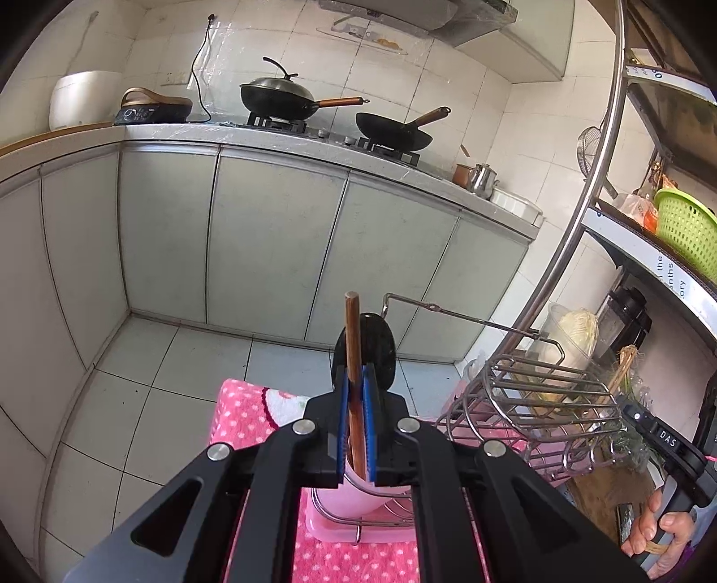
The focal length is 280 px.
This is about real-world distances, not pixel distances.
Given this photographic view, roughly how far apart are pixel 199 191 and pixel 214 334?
0.584 metres

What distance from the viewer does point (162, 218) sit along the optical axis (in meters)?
0.714

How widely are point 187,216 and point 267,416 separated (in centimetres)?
73.2

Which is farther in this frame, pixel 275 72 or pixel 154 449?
pixel 275 72

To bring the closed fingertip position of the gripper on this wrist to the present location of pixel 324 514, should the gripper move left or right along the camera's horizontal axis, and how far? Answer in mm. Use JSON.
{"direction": "left", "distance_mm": 29}

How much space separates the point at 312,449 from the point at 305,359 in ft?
3.455

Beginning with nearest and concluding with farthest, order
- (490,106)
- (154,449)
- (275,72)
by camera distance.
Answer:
(154,449)
(275,72)
(490,106)

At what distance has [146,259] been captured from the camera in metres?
0.780

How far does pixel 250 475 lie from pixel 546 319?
0.605 m

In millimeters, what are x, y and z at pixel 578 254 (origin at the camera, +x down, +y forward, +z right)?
(-174, 727, 783)

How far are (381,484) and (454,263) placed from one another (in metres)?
0.997

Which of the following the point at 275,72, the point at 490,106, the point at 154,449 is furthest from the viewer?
the point at 490,106

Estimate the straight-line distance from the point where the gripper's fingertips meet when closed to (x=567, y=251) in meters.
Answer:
0.543

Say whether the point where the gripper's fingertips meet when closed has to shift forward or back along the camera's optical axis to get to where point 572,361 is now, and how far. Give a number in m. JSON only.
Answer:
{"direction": "forward", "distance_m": 0.265}

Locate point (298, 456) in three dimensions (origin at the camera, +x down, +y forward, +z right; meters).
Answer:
(0.043, 0.067, -0.016)

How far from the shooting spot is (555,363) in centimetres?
42.0

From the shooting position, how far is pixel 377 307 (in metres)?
1.043

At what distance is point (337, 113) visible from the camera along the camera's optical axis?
42.48 inches

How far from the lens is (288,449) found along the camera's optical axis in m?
0.067

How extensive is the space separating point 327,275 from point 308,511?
2.566 ft

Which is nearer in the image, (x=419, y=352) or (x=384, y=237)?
(x=384, y=237)

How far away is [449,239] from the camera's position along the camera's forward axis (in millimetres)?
914

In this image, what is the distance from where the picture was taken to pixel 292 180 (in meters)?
0.734

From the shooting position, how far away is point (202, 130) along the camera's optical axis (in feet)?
1.926

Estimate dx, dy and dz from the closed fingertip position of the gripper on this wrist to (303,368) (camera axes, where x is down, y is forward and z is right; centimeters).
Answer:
(21.9, 92.1, -20.5)

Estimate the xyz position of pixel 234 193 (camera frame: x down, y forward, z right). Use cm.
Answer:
(-33.1, 72.5, -36.3)

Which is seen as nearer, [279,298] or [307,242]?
[307,242]
